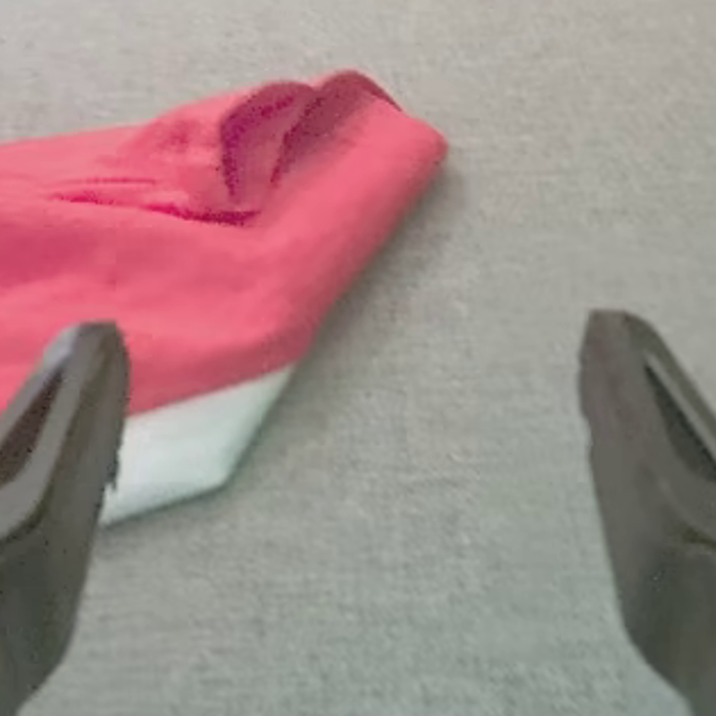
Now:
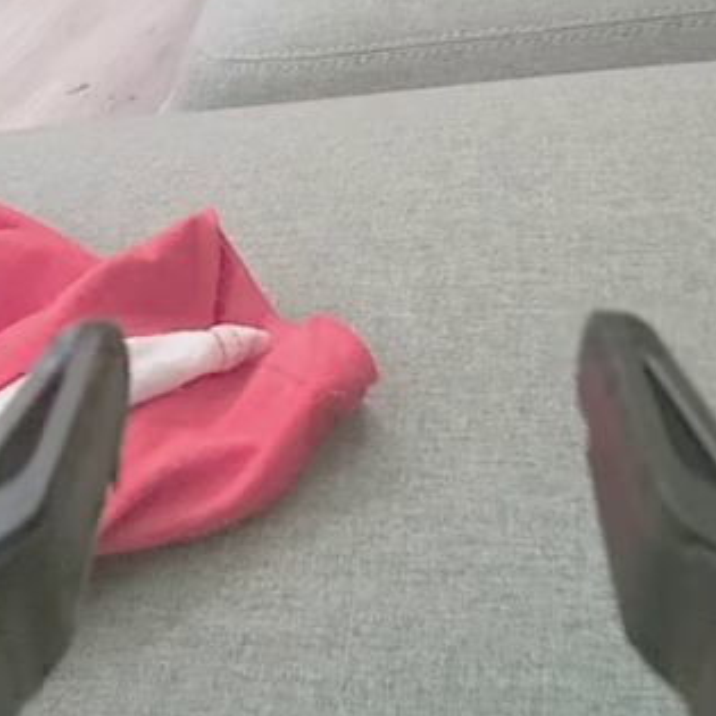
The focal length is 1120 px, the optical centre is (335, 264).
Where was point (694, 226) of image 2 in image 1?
[294, 48]
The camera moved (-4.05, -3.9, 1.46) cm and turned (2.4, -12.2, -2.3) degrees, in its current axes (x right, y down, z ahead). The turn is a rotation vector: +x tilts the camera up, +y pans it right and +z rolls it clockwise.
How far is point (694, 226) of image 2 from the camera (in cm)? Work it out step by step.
Same point in image 1: (294, 48)
Lens distortion: small
Corrected for the turn = (294, 48) rotated by (-2.4, 12.2, 2.3) degrees = (542, 97)
Parallax in x = 542 − 694 = -152 px
Pixels from centre = 542 − 335 = 207 px
Depth = (focal length × move right − pixels from centre × move ahead) / parallax = (1120 × (-4.05) − 207 × 1.46) / (-152) = (-4536 − 302.22) / (-152) = -4838.22 / (-152) = 31.8 cm
